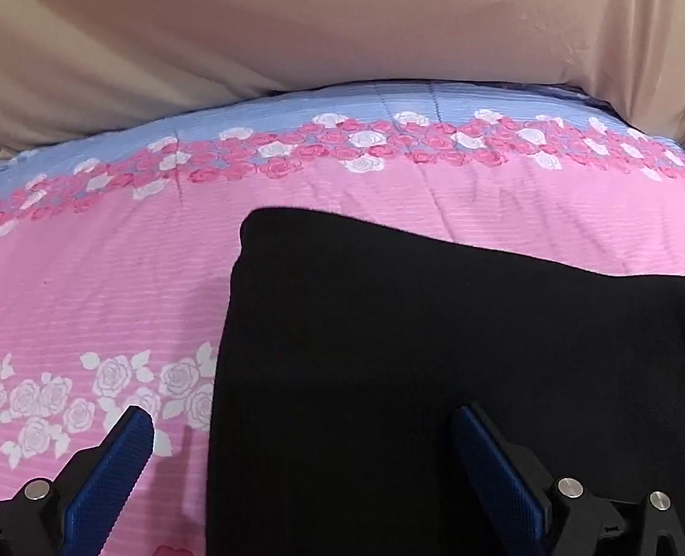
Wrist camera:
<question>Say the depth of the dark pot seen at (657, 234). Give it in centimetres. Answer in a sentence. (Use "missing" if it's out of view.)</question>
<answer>missing</answer>
<question>Report the point-to-point distance between the pink rose-print bedsheet seen at (57, 311) and the spot at pixel (70, 143). Give it in centimetres. Tell me briefly. (Use "missing" if it's out of view.)</question>
<answer>39.2cm</answer>
<question>I'd like the distance from the camera to the spot at pixel (135, 531). Give it in centimetres. Tell me briefly.</question>
<answer>Estimated at 10.8cm.</answer>
<question>From the viewpoint of this shot, is the spot at pixel (202, 341) under 30cm away? (yes/no)</question>
<answer>yes</answer>
